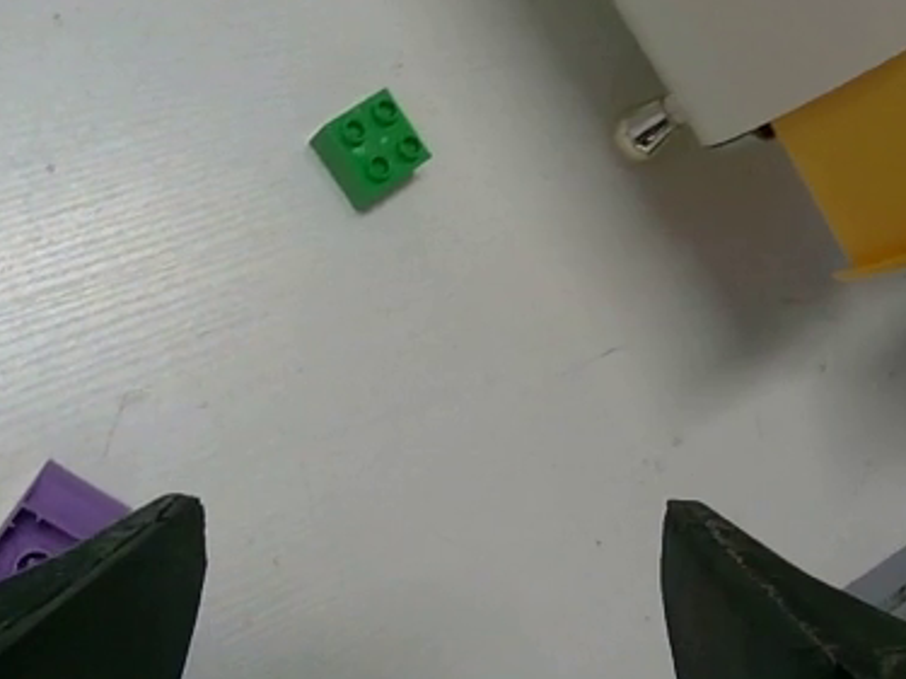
[request] Should the green brick at (373,151) go down or up in the frame in order to reach the purple brick at (49,525)?
1. down
2. up
[reply] 1. down
[request] quick one: does the green brick at (373,151) move right or left to get to the purple brick at (49,525)?
1. left
2. right
[reply] 1. left
[request] Check this for me: is the green brick at (373,151) wider than 2 cm?
1. No
2. Yes
[reply] 2. Yes
